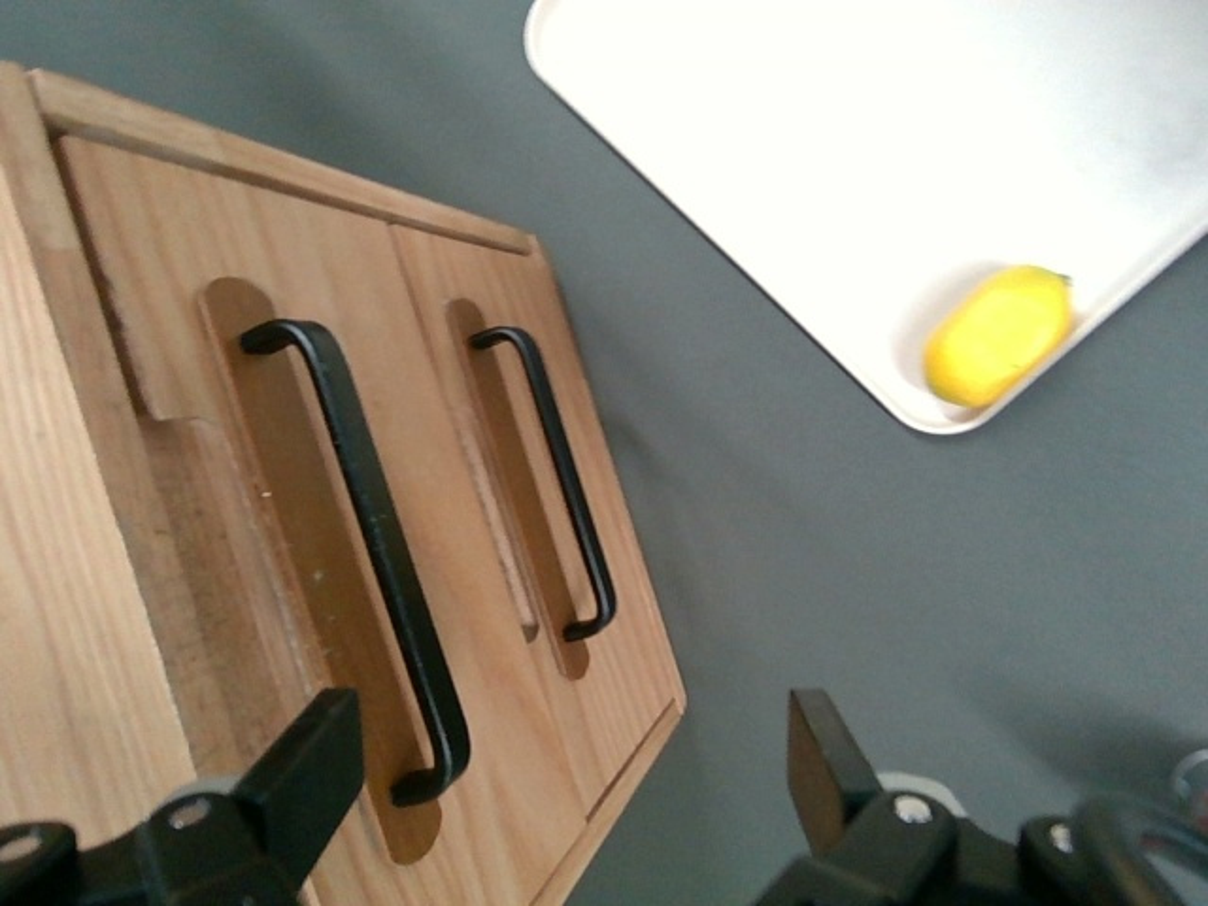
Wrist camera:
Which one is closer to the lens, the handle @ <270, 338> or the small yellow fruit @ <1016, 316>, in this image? The handle
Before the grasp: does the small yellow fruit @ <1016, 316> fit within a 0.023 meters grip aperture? No
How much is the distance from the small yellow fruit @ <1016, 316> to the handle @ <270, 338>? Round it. 34 centimeters
